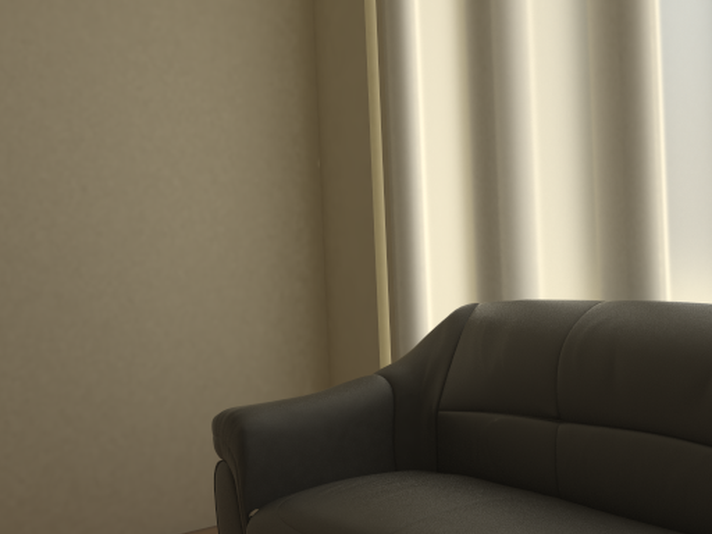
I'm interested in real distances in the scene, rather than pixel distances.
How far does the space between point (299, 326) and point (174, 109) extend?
98 centimetres

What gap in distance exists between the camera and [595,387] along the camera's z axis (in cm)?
313

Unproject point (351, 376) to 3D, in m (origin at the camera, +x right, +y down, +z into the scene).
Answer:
(-0.02, 0.42, 4.82)

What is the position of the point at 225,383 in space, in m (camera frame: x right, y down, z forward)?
(-0.48, 0.43, 4.69)

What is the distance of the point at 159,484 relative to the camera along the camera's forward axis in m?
4.55

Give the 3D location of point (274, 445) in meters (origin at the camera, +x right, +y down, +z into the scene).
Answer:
(-0.22, 0.49, 3.47)

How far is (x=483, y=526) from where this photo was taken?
288cm

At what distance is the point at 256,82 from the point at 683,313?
2.19m

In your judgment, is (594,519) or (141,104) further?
(141,104)

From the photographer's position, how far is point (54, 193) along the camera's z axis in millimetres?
4266

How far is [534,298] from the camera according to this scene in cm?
390

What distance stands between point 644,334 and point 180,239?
2027 millimetres

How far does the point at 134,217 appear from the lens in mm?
4439

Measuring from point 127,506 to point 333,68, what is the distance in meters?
1.79

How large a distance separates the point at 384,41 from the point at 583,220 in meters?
1.16

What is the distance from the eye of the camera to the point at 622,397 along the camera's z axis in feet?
10.0

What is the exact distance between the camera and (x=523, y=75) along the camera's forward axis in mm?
3856

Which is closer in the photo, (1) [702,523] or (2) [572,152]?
(1) [702,523]

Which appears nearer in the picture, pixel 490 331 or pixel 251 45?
pixel 490 331

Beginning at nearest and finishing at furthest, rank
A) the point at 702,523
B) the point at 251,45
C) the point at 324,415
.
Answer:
the point at 702,523 < the point at 324,415 < the point at 251,45

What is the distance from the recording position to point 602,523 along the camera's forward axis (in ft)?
9.44

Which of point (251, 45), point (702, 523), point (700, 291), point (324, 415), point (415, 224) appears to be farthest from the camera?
point (251, 45)

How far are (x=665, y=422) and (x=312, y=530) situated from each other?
92 centimetres
